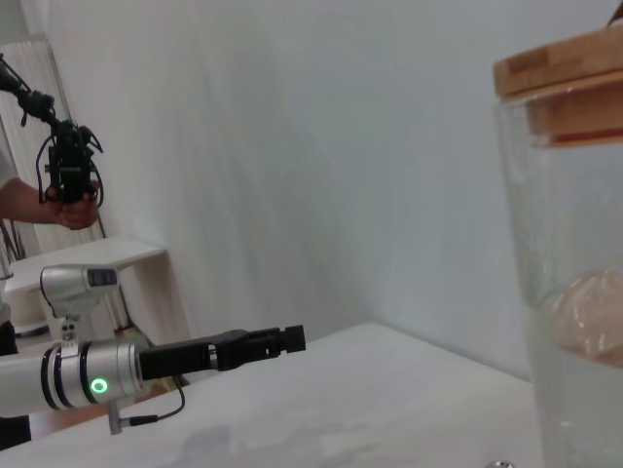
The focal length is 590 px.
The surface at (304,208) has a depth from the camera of 43.0 inches.
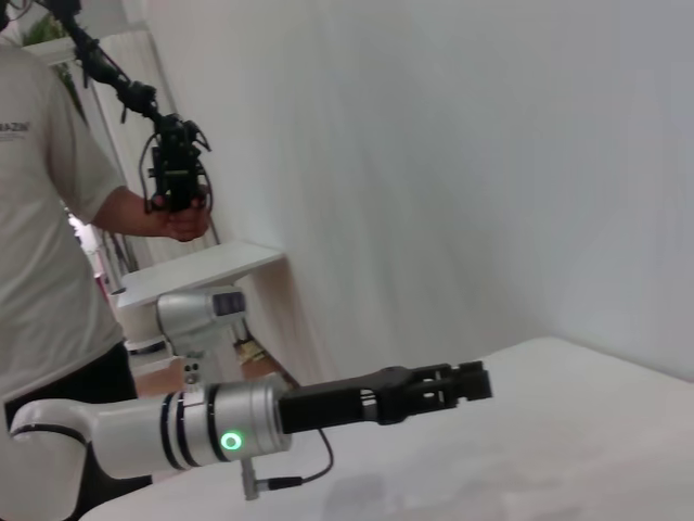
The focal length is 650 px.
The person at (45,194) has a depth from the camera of 40.9 inches.
